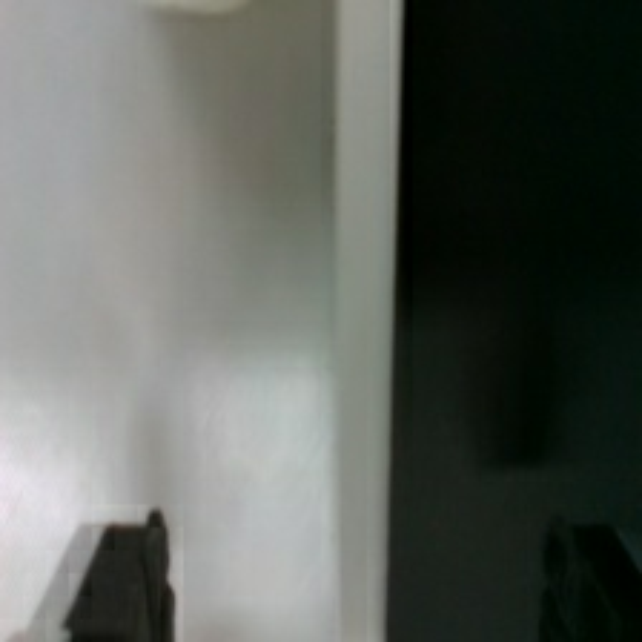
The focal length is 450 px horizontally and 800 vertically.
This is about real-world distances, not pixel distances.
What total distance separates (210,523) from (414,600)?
4.7cm

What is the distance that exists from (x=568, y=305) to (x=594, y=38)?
29 millimetres

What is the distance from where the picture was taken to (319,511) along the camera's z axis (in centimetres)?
9.7

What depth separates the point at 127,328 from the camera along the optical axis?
88 mm

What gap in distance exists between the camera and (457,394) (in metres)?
0.10

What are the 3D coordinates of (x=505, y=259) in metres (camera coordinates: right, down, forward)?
(0.035, -0.006, 0.089)

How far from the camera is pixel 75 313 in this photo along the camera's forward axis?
0.283 feet

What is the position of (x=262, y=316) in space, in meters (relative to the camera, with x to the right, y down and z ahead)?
(-0.012, 0.000, 0.088)

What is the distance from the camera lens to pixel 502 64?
0.08 meters

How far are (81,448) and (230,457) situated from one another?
0.096 ft

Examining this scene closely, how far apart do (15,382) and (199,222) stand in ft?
0.13

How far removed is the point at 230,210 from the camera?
84 mm

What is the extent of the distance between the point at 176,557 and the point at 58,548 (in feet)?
0.08

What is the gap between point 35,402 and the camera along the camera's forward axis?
0.288ft

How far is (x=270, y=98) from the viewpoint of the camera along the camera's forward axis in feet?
0.26

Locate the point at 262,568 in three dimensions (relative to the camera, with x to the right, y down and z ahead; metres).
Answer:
(-0.014, 0.031, 0.098)

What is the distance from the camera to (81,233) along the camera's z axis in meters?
0.08
